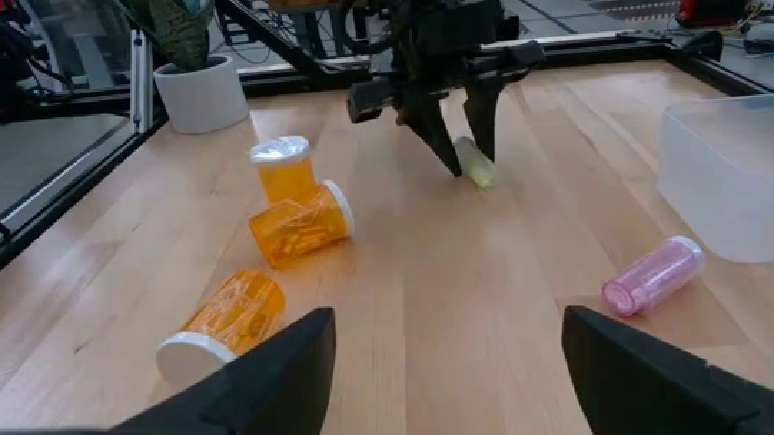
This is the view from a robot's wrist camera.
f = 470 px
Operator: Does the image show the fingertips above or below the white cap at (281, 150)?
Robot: Below.
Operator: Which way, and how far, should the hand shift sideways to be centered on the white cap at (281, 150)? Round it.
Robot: Left: 11 centimeters.
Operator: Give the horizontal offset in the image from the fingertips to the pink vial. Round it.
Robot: Right: 14 centimeters.
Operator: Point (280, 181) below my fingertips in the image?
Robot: No.
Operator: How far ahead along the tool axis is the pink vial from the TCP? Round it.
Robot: Approximately 16 centimeters.
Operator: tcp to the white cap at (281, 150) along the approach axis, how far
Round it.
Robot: Approximately 25 centimeters.
